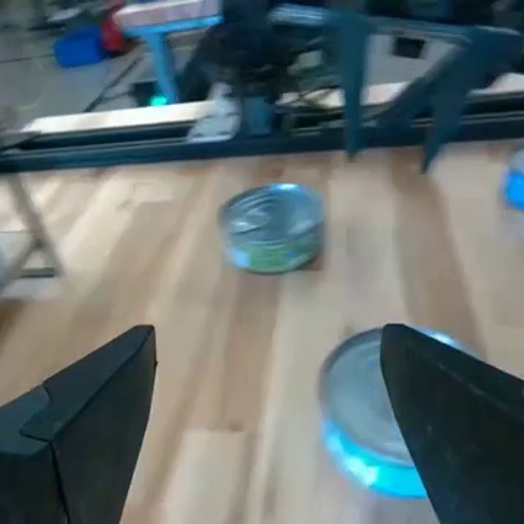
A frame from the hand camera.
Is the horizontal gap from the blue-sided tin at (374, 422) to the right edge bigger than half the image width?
No
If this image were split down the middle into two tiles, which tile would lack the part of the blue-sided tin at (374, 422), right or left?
Left
